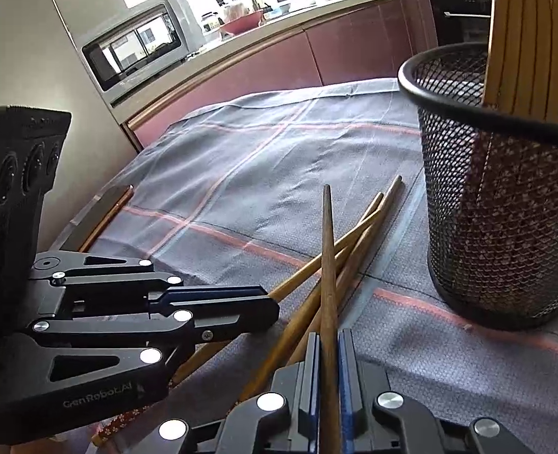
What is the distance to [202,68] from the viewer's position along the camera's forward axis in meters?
0.757

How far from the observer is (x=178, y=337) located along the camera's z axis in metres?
0.110

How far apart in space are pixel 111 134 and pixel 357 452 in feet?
2.160

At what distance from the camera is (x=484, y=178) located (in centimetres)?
7.4

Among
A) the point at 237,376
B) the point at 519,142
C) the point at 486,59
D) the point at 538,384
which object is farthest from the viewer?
the point at 237,376

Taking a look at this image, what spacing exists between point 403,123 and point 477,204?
0.624ft

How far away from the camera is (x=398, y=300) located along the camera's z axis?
13.8 cm

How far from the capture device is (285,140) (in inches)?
11.81

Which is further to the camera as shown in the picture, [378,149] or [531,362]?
[378,149]

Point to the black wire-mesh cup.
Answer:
(522, 228)

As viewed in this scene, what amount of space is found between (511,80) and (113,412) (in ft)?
0.617

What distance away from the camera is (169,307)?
129mm

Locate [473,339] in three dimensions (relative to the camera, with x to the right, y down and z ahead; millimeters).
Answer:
(82, 47, 108)

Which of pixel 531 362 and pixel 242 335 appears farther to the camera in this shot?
pixel 242 335

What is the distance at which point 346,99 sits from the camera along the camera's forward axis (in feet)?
1.041

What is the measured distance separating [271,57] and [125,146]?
575 mm

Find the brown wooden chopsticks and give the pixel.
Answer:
(535, 8)

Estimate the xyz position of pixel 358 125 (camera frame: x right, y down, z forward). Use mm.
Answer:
(70, -94, 270)

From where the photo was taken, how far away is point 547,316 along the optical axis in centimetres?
9.3
